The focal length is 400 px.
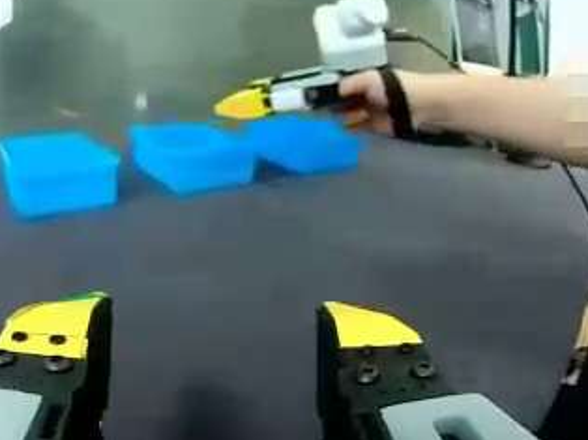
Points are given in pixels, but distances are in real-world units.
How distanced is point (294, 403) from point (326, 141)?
430 millimetres

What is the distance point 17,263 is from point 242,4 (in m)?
0.678

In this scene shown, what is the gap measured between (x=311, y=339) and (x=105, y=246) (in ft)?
0.637

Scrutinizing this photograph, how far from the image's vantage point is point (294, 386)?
0.203m

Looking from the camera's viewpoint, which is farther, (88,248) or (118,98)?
(118,98)

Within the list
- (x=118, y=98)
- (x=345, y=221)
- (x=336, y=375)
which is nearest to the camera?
(x=336, y=375)

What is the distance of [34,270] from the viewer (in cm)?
26.0

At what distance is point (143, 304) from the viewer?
0.251 meters

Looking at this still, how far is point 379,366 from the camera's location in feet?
0.285

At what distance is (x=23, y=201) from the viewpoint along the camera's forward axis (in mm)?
318

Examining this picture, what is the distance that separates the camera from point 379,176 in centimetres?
57.9

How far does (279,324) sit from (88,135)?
546 mm

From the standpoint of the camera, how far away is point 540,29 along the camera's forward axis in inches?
47.71

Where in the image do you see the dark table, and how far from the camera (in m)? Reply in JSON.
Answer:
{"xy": [227, 246], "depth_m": 0.347}

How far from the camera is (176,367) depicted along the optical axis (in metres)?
0.203

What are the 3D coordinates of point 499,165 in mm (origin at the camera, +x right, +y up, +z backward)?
(394, 82, -683)

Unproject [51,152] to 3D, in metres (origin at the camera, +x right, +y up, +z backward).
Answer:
(-0.313, 0.078, -0.442)

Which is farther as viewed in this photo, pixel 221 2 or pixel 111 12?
pixel 221 2
